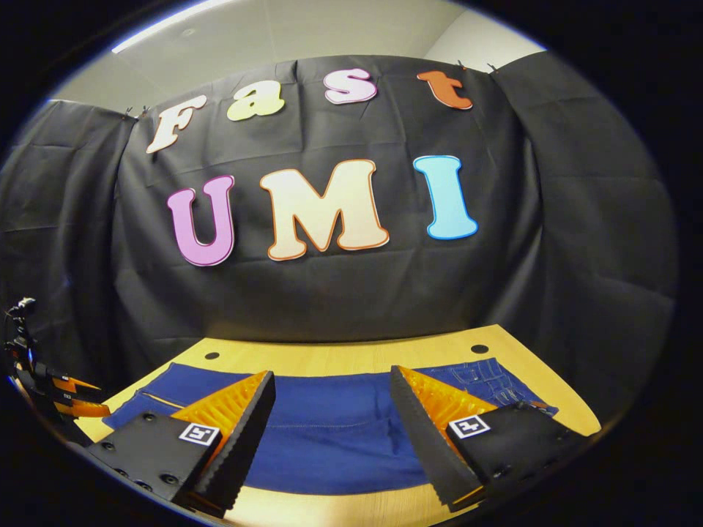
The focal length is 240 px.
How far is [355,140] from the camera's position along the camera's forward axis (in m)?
0.636

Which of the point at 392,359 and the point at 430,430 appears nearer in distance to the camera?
the point at 430,430

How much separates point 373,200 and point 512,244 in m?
0.506

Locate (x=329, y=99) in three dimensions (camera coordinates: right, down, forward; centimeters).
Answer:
(-5.8, -65.7, 63.1)

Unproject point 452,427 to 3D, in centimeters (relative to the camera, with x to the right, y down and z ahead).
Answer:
(4.4, 7.6, 6.7)

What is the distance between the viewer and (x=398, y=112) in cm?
63.0

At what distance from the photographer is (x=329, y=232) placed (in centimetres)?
64.7

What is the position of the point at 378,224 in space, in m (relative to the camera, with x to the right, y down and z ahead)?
(0.076, -0.125, 0.650)

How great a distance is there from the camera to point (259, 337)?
69.8 centimetres

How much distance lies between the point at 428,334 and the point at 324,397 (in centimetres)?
41.2

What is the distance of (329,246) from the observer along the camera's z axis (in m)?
0.654

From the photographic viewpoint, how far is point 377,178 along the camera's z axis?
0.641 meters

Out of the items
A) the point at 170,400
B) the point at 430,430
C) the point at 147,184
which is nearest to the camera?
the point at 430,430

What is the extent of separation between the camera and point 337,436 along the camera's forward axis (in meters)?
0.320

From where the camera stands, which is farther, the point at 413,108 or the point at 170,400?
the point at 413,108

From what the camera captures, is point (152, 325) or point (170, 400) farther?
point (152, 325)

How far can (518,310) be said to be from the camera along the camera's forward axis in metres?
0.698

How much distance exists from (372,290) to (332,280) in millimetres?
122

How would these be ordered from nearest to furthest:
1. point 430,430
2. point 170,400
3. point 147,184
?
point 430,430
point 170,400
point 147,184

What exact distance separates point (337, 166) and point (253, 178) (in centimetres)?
25.8

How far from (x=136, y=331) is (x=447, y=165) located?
132.6 cm

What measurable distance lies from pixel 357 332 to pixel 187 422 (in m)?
0.667

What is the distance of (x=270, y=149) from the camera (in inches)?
24.64
